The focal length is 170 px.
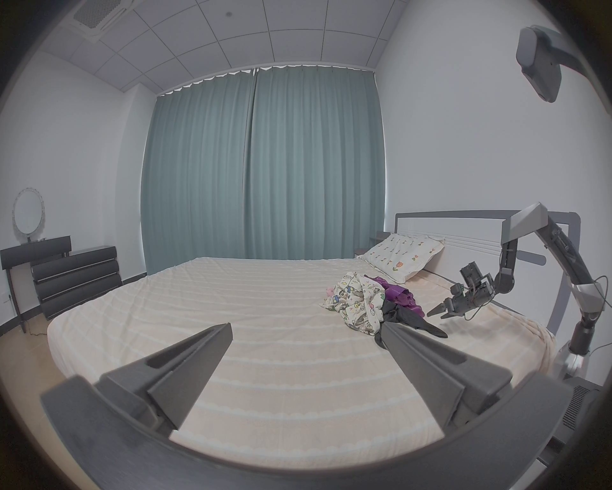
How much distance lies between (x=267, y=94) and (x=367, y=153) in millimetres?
1448

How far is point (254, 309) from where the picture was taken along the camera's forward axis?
649mm

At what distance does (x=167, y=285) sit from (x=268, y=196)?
132.9 centimetres

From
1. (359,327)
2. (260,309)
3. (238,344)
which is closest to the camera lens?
(238,344)

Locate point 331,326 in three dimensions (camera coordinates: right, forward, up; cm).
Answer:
(9.3, 54.2, -28.7)

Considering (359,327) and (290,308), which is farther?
(290,308)

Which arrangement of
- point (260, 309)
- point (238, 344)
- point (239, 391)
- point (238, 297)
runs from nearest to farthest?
point (239, 391) → point (238, 344) → point (260, 309) → point (238, 297)

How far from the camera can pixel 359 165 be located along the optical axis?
1755 mm

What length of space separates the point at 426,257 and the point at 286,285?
0.887 meters

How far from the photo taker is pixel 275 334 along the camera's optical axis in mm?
492

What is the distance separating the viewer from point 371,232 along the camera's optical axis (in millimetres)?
1907

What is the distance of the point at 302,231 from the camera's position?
6.076 ft

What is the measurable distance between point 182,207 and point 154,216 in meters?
0.535

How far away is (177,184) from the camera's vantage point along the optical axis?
1.735 m

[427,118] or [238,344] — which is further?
[427,118]

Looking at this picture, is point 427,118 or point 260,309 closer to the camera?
point 260,309

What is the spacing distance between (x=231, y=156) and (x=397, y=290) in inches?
80.74

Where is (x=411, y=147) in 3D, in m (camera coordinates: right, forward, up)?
(0.942, 1.179, 0.865)

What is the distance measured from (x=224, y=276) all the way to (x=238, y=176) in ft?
4.086

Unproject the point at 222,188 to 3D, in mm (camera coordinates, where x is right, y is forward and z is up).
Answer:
(-978, 1759, 664)

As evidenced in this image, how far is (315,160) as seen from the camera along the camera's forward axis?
5.687ft

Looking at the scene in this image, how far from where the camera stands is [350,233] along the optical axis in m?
1.888

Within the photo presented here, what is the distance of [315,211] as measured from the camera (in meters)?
1.823
